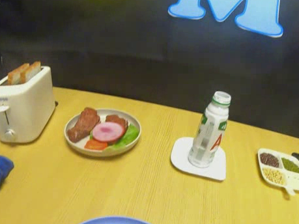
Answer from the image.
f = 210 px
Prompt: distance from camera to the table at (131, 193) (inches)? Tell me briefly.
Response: About 15.8 inches.

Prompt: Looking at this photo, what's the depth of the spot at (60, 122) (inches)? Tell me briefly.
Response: Roughly 24.6 inches from the viewpoint.

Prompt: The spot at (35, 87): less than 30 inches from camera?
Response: yes

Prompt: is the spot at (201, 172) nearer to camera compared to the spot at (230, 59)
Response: yes

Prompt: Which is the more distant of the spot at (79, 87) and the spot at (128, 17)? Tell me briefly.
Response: The more distant is the spot at (79, 87).

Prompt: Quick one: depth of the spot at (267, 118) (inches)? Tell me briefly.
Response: 26.6 inches, roughly.

